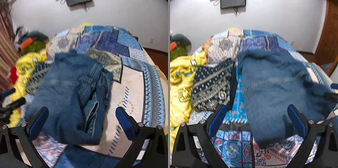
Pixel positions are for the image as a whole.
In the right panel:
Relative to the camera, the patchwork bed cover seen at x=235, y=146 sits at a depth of 6.0 inches.
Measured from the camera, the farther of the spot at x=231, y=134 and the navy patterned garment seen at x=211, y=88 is the navy patterned garment seen at x=211, y=88.
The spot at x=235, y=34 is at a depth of 21.6 inches.
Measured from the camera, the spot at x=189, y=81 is 10.9 inches away.
